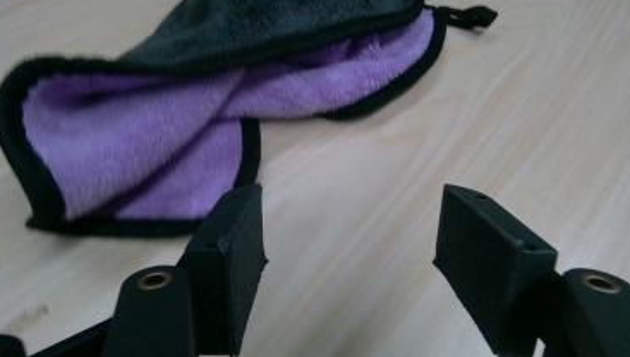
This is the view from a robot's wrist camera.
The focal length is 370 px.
Q: Which is farther from the spot the photo was taken from, the surface at (569, 14) or the surface at (327, 93)?
A. the surface at (327, 93)
B. the surface at (569, 14)
A: B
Q: Which is farther from the spot the photo was taken from, the surface at (452, 16) or the surface at (158, 95)?
A. the surface at (452, 16)
B. the surface at (158, 95)
A: A
Q: Which is farther from the spot the photo was taken from, the surface at (342, 186) or the surface at (467, 241)?
A. the surface at (467, 241)
B. the surface at (342, 186)
A: B
Q: Could you estimate how far the surface at (213, 311) is from the camera?
A. 3.2 centimetres
B. 10.6 centimetres
C. 7.2 centimetres
D. 4.8 centimetres
A: C
